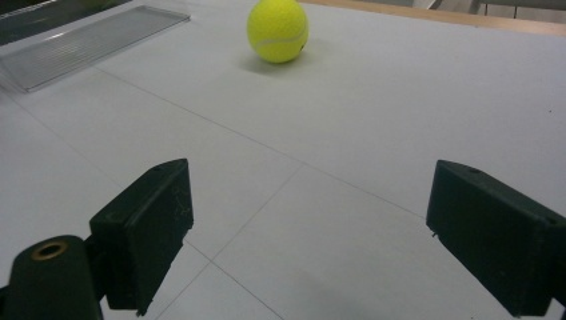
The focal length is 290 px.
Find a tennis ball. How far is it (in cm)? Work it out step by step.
Location: (278, 23)
Edge pixels: (247, 31), (307, 31)
Apparent span = 307 - 247 = 60 px
Real span ≈ 6.2 cm
Distance = focal length × real span / apparent span = 290 × 6.2 / 60 = 30.0 cm
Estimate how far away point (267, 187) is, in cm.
20.4
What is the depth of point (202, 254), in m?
0.173
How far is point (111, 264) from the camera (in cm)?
6.4
